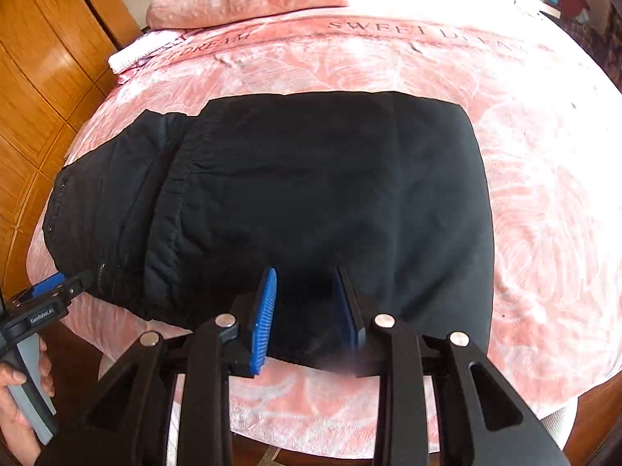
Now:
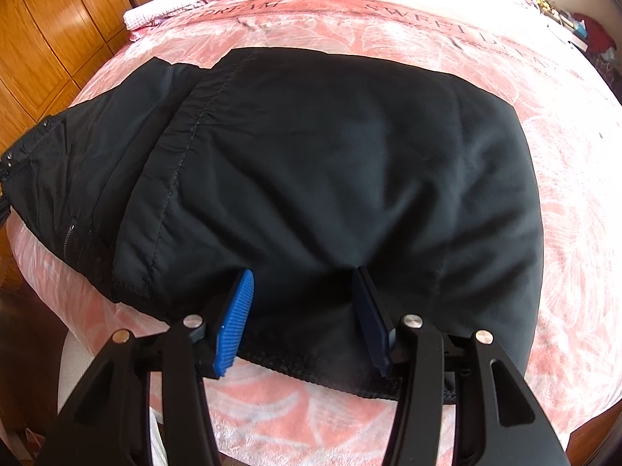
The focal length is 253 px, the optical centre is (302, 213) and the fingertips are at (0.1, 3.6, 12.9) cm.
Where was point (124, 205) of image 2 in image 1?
[145, 240]
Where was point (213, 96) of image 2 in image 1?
[199, 147]
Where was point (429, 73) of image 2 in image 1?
[371, 97]
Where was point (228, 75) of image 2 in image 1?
[208, 127]
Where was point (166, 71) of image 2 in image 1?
[159, 122]
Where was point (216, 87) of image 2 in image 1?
[201, 138]
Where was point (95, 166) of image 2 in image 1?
[113, 211]
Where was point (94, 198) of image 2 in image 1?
[116, 239]
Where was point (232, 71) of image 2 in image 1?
[212, 122]
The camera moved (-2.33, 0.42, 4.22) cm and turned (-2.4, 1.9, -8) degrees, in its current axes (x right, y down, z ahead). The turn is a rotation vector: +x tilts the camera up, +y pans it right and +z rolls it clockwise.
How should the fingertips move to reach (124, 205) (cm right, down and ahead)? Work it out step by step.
Match in image 1: (145, 240)
Lens distortion: too large to triangulate
Depth by eye ≈ 15.4 cm
Right of the camera ≈ -13.3 cm
Down from the camera ≈ -0.6 cm
From the fingertips = (right, down, depth) − fingertips = (-13.3, -0.6, 15.4) − (0.1, 3.6, 12.9) = (-13.4, -4.2, 2.5) cm
Between the fingers? no
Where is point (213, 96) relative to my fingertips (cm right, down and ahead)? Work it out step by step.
Match in image 1: (199, 147)
Lens distortion: too large to triangulate
Depth by eye ≈ 15.1 cm
Right of the camera ≈ -6.1 cm
Down from the camera ≈ -7.9 cm
From the fingertips = (right, down, depth) − fingertips = (-6.1, -7.9, 15.1) − (0.1, 3.6, 12.9) = (-6.2, -11.5, 2.2) cm
Between the fingers? no
